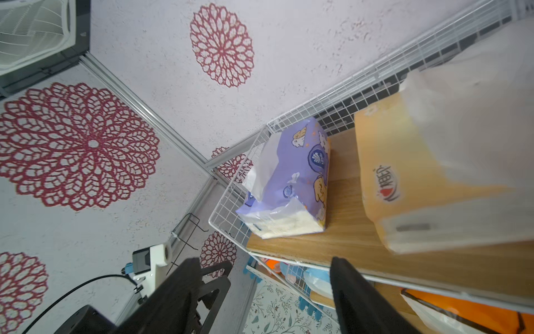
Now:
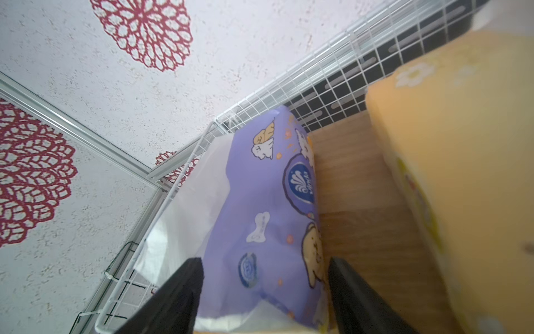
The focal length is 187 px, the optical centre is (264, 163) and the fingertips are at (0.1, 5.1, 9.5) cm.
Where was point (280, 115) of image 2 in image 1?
[310, 122]
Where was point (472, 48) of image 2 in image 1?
[391, 102]
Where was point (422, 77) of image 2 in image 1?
[373, 112]
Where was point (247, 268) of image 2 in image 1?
[287, 191]
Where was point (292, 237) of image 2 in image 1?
[309, 181]
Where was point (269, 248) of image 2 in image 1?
[298, 185]
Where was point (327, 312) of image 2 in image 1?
[324, 217]
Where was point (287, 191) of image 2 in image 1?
[309, 162]
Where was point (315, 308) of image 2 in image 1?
[318, 211]
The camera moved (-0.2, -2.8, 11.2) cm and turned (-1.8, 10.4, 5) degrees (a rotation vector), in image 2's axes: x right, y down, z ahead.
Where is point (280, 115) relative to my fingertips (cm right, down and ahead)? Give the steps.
In image 1: (310, 122)
Lens distortion: small
Corrected for the turn = (310, 122) rotated by (1.8, -10.4, -5) degrees = (272, 115)
Shift in x = 272 - 280 = -8 px, too small to triangulate
Estimated depth ≈ 16.5 cm
Right of the camera ≈ 1.4 cm
Down from the camera ≈ -4.0 cm
Offset = (right, down, depth) - fingertips = (1.4, -4.0, 16.5) - (0.1, 5.1, 9.5) = (1.3, -9.1, 7.0) cm
If I closed now, would that point be between the fingertips? no
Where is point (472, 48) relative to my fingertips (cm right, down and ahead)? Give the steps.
In image 1: (391, 102)
Lens distortion: small
Corrected for the turn = (391, 102) rotated by (1.8, -10.4, -5) degrees = (342, 93)
Shift in x = 342 - 472 = -130 px
Pixels from centre = 342 - 264 = 78 px
Depth = (focal length × move right - pixels from centre × move ahead) / shift = (187 × (-0.2) - 78 × 11.2) / (-130) = (-37.4 - 873.6) / (-130) = -911 / (-130) = 7.0 cm
Right of the camera ≈ 7.9 cm
Down from the camera ≈ -4.0 cm
Offset = (right, down, depth) - fingertips = (7.9, -4.0, 7.0) - (0.1, 5.1, 9.5) = (7.8, -9.1, -2.5) cm
If I closed now, would that point be between the fingertips? no
